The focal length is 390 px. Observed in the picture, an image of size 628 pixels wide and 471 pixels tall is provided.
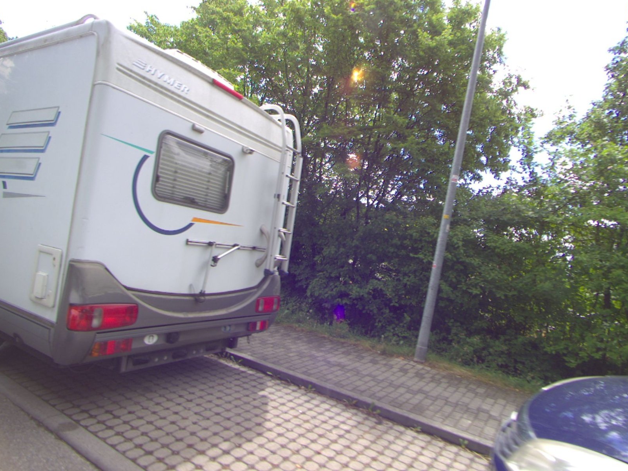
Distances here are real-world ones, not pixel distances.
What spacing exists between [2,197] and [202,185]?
154cm

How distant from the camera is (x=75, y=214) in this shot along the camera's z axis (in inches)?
104

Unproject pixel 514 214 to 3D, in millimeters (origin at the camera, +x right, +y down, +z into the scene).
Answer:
(3573, -359, 6744)

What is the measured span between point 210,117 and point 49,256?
159cm

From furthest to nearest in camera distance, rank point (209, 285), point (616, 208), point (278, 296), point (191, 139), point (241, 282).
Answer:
point (616, 208), point (278, 296), point (241, 282), point (209, 285), point (191, 139)

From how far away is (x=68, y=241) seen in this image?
264cm

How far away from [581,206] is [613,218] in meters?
1.24

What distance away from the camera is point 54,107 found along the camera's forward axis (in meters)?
2.93

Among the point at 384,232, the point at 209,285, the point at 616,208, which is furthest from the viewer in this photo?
the point at 384,232

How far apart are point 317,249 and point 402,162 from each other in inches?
110

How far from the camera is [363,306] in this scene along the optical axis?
28.4 ft

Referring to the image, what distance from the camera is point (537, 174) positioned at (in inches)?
252

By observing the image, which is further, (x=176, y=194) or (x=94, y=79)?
(x=176, y=194)

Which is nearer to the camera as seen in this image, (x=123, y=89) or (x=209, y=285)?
(x=123, y=89)

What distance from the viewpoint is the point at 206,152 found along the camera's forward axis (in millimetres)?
3473

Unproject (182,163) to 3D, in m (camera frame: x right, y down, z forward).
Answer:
(-1.09, -0.58, 3.30)

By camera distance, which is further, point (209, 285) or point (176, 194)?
point (209, 285)

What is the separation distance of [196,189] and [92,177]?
0.89 metres

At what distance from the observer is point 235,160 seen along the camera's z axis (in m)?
3.71

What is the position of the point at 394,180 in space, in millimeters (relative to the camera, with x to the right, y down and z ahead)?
(1468, -961, 6988)

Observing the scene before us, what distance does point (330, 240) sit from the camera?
7.70m

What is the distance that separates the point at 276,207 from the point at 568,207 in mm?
5110

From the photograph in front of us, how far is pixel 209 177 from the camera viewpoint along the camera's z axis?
3513 millimetres
